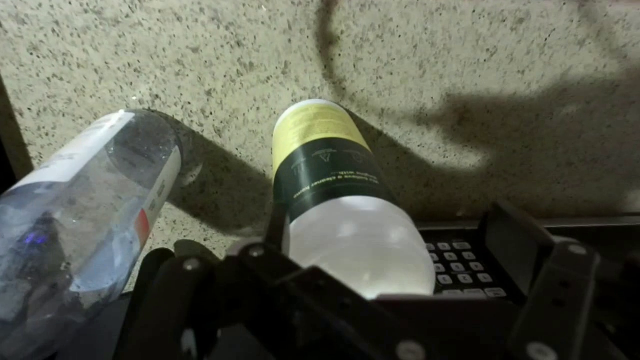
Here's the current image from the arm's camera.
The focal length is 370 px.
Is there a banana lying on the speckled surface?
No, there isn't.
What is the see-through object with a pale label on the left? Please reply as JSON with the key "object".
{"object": "clear plastic bottle"}
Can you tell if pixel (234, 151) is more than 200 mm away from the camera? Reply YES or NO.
YES
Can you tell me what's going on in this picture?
A white container with a yellow and dark label and a clear plastic bottle are on a speckled surface, with dark gripper parts and a set of small keys along the bottom.
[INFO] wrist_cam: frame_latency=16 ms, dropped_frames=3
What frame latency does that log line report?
The log line reports a frame latency of 16 ms.
